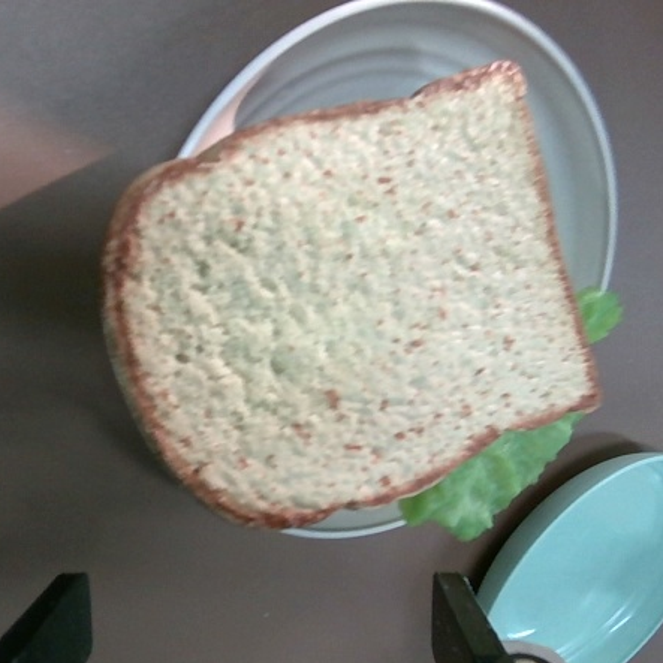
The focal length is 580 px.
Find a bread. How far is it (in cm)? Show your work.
Position in the image: (340, 300)
Endpoints: (116, 367), (558, 253)
Size in the image = √((558 - 116)² + (367 - 253)²) = 456 px
Physical size ≈ 12.2 cm
Depth = focal length · physical size / size in the image = 580 · 12.2 / 456 = 15.5 cm
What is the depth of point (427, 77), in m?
0.20
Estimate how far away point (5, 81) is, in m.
0.16
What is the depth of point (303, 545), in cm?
27.5
